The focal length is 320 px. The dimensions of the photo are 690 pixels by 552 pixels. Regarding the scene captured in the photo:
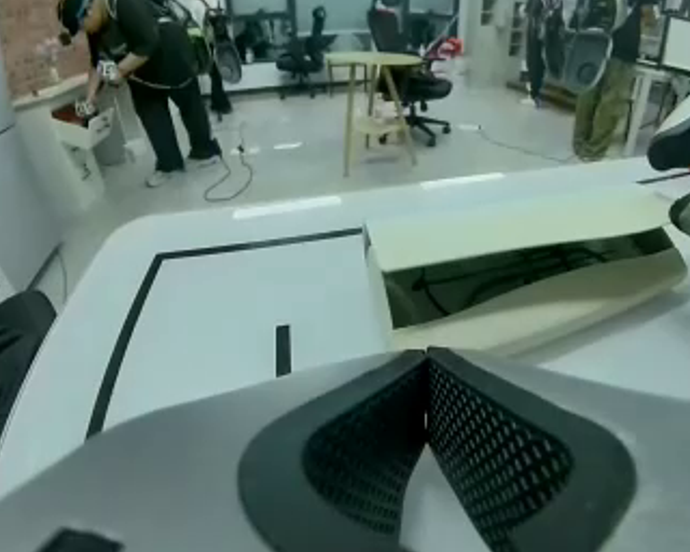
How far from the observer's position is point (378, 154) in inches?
89.09

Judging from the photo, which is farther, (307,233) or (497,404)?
(307,233)

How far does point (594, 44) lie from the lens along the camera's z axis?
135.5 cm

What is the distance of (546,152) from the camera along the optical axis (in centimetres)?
211.5

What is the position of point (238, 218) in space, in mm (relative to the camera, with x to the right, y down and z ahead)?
(-73, -36, 224)

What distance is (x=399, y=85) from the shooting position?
2.022 m

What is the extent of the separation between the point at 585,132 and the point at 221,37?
3.665 meters

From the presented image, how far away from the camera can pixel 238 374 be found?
0.137 m

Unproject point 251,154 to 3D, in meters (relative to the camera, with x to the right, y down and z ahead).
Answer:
(-0.750, -0.896, 2.417)

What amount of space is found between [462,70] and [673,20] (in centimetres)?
332.5

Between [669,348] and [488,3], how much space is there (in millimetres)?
5140

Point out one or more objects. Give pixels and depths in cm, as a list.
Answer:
- black lines (257, 246): 19.8 cm

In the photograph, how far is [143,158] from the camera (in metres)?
2.464

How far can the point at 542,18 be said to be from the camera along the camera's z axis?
2.284 m

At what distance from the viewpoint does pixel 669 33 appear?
1.156m

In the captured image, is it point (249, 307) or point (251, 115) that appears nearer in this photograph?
point (249, 307)

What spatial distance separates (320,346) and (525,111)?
155.09 inches
